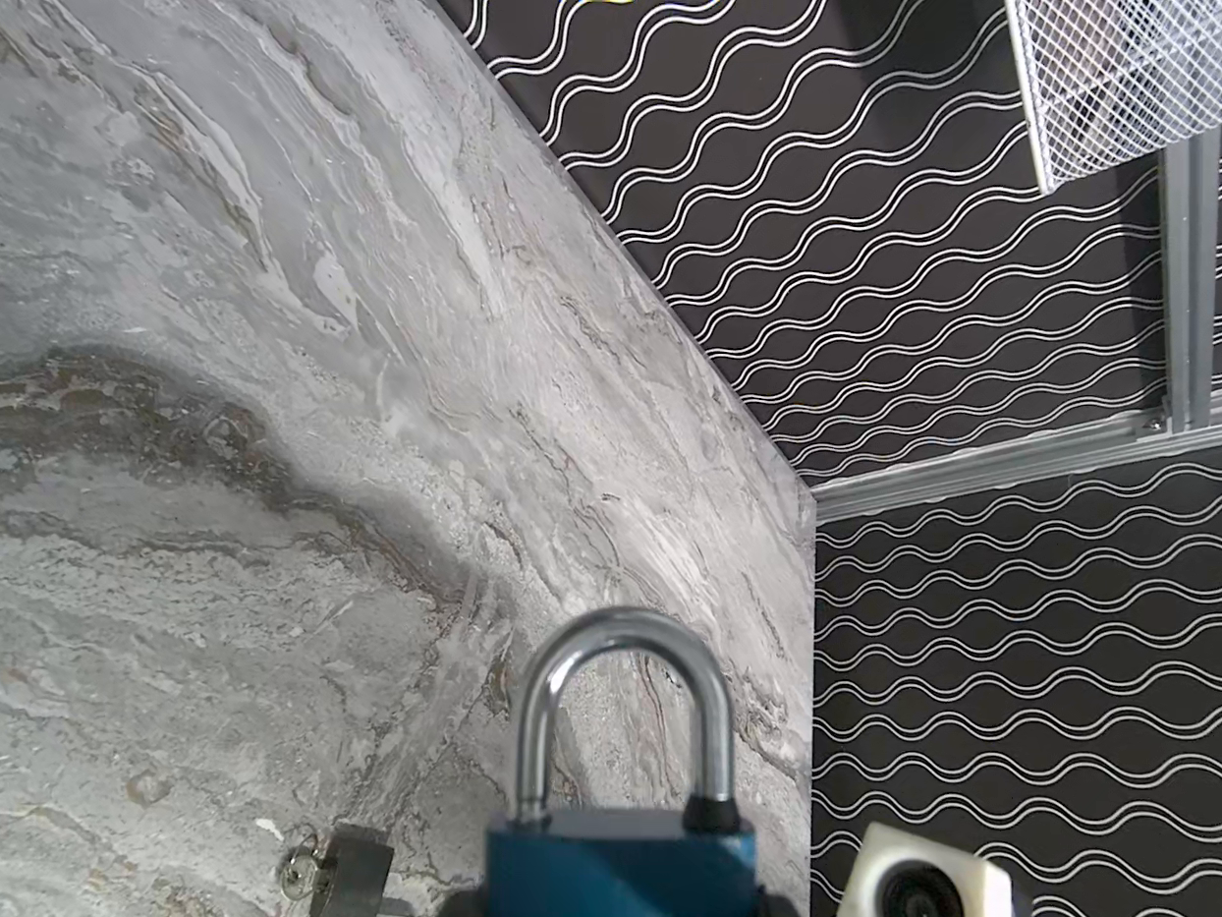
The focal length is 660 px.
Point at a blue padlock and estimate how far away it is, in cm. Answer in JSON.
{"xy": [618, 894], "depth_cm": 8.6}
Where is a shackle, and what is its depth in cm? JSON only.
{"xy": [625, 628], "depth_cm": 9.3}
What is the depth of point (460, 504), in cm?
39.0
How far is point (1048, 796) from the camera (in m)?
0.643
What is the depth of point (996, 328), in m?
0.650
